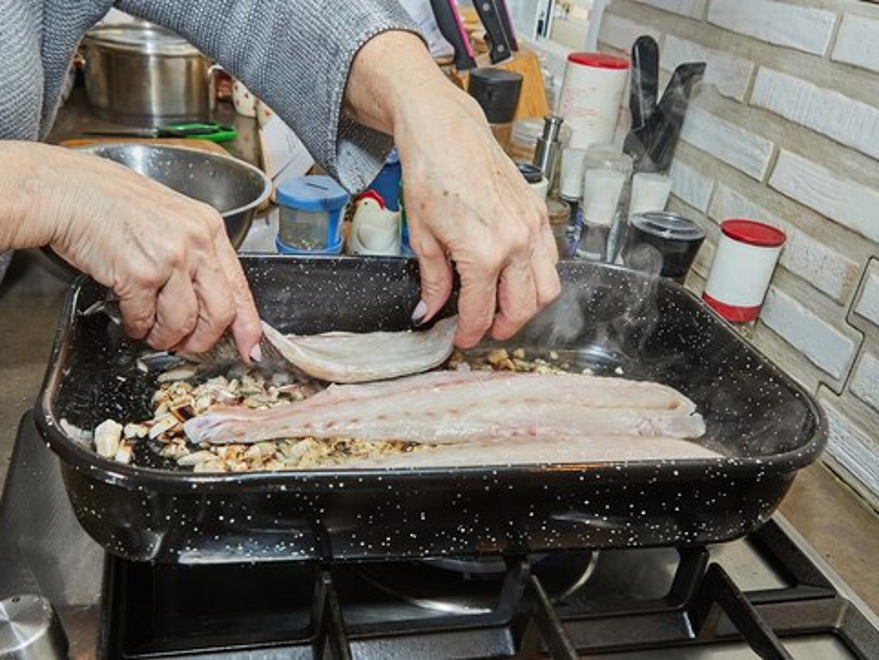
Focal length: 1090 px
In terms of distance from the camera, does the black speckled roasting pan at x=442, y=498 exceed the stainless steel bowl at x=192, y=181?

No

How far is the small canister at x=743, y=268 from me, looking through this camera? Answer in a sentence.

Along the camera's viewing axis, the small canister at x=743, y=268 is 80.7cm out.

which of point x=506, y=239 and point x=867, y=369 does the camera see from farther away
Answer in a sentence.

Checking point x=506, y=239 against point x=867, y=369, the farther from the camera turns out to be point x=867, y=369.

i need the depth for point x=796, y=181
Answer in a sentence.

Relative to the camera, point x=796, y=181 sits at a depth of 80.2cm.

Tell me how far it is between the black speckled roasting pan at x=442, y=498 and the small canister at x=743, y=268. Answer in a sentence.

As the crow flies, the black speckled roasting pan at x=442, y=498 to the small canister at x=743, y=268 is 37.2cm.

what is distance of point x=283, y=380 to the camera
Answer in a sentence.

From where the picture was taken, point x=283, y=380 is about 71.3cm away.

